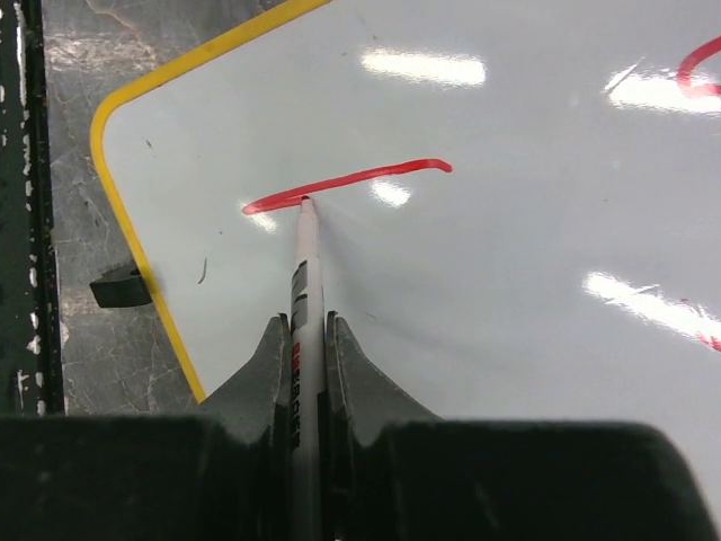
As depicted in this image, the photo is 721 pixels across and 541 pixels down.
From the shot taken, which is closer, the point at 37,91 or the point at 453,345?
the point at 453,345

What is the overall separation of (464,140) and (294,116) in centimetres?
5.7

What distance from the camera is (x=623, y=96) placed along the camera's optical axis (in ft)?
0.45

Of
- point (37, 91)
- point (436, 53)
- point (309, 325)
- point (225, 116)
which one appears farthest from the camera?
point (37, 91)

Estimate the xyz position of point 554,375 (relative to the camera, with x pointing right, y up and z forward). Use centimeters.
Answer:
(6.7, -3.6, 17.4)

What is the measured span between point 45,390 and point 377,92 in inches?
8.22

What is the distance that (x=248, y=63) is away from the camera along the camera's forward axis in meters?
0.16

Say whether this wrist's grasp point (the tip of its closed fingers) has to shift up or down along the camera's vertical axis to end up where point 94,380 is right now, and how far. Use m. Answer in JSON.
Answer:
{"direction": "down", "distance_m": 0.038}

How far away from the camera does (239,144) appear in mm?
173

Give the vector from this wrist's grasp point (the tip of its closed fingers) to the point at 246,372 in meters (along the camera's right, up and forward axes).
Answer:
(-0.008, -0.003, -0.054)

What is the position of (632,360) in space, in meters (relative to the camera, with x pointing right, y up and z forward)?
(0.087, -0.029, 0.165)

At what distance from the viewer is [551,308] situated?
0.17 metres

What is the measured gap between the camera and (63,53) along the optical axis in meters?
0.21

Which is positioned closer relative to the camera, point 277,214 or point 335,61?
point 335,61

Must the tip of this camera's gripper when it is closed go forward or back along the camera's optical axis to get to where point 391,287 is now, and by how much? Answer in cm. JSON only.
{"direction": "forward", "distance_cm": 2.9}

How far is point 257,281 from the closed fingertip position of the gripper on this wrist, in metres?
0.05

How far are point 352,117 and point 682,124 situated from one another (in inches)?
3.62

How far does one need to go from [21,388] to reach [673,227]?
272 mm

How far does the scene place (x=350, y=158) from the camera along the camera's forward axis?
0.539ft

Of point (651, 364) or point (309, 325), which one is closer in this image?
point (309, 325)

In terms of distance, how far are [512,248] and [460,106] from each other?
0.157 feet

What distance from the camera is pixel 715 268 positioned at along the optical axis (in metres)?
0.15

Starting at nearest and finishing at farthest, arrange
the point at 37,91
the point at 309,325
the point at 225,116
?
1. the point at 309,325
2. the point at 225,116
3. the point at 37,91

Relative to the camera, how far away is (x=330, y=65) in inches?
6.09

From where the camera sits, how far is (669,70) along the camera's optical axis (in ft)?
0.44

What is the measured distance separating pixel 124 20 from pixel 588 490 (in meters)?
0.26

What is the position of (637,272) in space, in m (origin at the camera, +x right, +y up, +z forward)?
(0.083, -0.001, 0.154)
